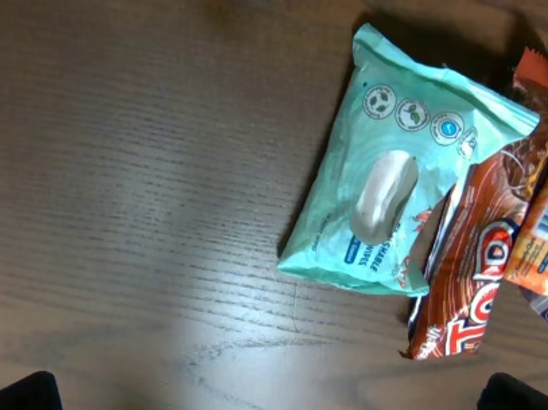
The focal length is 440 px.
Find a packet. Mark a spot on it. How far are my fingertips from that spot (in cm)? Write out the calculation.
Where the fingertips would meet: pixel (263, 397), depth ~ 9.5 cm
Packet: pixel (422, 123), depth ~ 17.8 cm
Forward = object depth - fingertip depth = 17.8 - 9.5 = 8.3 cm
Right of the fingertips ~ 6.4 cm
Down from the fingertips ~ -8.3 cm
Total distance = sqrt(forward**2 + right**2 + down**2) = sqrt(8.3**2 + 6.4**2 + (-8.3)**2) = 13.4 cm
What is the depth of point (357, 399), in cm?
30.7
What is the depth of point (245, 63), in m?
0.200
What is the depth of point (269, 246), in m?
0.246
